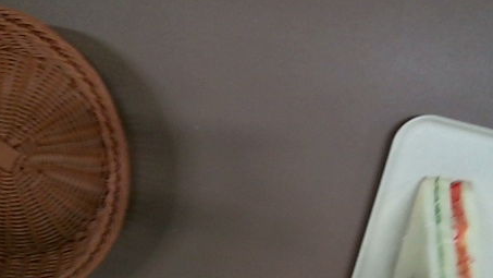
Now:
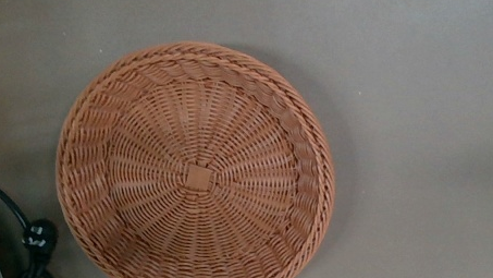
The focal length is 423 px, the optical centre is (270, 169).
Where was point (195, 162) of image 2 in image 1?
[4, 139]
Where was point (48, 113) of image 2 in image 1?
out of view
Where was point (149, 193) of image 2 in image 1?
out of view
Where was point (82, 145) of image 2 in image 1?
out of view
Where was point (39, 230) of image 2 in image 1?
out of view
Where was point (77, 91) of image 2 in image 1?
out of view
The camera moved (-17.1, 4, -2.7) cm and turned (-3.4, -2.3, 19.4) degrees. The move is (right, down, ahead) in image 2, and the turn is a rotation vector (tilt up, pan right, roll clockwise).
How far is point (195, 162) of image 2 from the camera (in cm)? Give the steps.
Same point in image 1: (4, 139)
Lens distortion: small
Corrected for the turn = (4, 139) rotated by (3.4, 2.3, -19.4) degrees = (28, 200)
Disparity in x = 28 - 195 = -167 px
Pixels from centre = 28 - 270 = -242 px
Depth = (focal length · move right - pixels from centre · move ahead) / disparity = (423 · (-17.1) - (-242) · (-2.7)) / (-167) = (-7233.3 - 653.4) / (-167) = -7886.7 / (-167) = 47.2 cm
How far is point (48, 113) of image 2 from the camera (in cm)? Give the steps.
Same point in image 1: out of view, so can't triangulate
Depth by eye ≈ 47.9 cm
